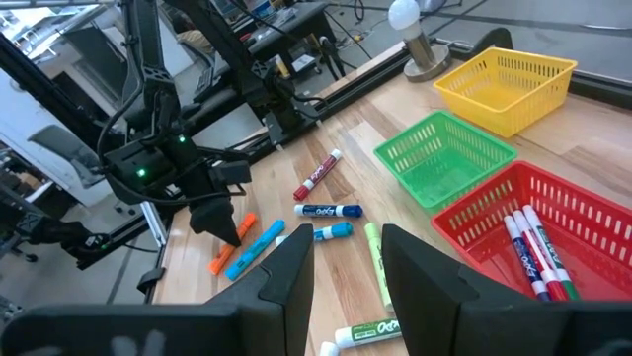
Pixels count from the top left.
1. How far off is the green label at pixel (380, 329) from the hand's fingertips?
24.0 cm
2. How much more forward travel do the fingers need to be level with the green basket at pixel (441, 156)?
35.1 cm
3. The red basket at pixel (587, 222), left or right of the fingertips, and how much?
22.4 cm right
4. What forward advance puts the fingertips level with the red basket at pixel (587, 222)?
15.0 cm
5. If the gripper were to line up with the green basket at pixel (441, 156), would it shift left or right?
right
